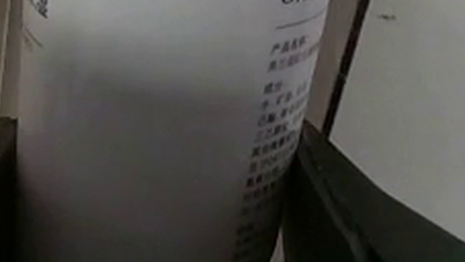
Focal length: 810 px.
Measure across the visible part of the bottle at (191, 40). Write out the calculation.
Real size: about 4.1 cm
Edges: (23, 24), (316, 52)
Size in the image = sqrt((316 - 23)^2 + (52 - 24)^2) = 294 px
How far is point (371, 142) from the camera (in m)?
0.211
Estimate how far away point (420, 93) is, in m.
0.204
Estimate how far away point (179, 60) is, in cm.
10.1
